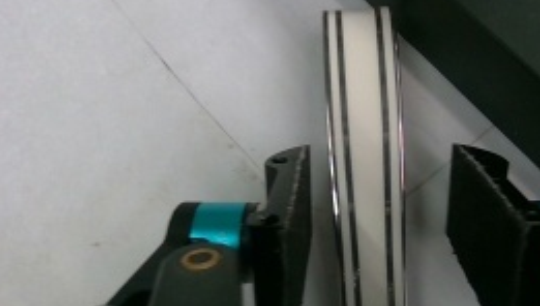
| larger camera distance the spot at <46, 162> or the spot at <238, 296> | spot at <46, 162> |
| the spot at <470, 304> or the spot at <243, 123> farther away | spot at <243, 123> |
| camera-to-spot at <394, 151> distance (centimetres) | 9.9 |
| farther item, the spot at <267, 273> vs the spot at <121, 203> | spot at <121, 203> |
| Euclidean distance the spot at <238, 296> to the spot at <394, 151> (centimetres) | 5.3 |
